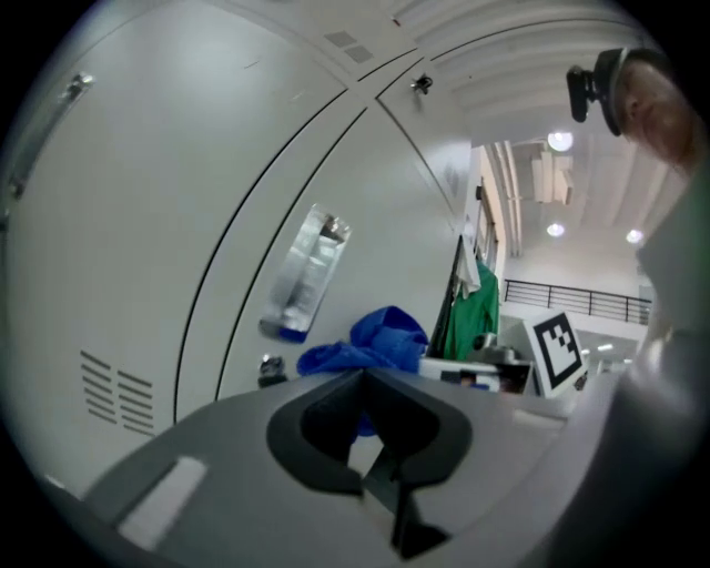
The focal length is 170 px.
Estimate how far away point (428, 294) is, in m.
0.258
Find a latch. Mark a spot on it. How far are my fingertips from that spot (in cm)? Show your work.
Where the fingertips would meet: pixel (368, 360), depth ≈ 11.0 cm
Latch: pixel (306, 273), depth ≈ 13.1 cm
Ahead = object depth - fingertip depth = 13.1 - 11.0 = 2.1 cm
Right of the fingertips ≈ -4.9 cm
Down from the fingertips ≈ -6.2 cm
Total distance = √(ahead² + right² + down²) = √(2.1² + (-4.9)² + (-6.2)²) = 8.2 cm
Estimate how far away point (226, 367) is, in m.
0.098
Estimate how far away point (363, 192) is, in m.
0.155
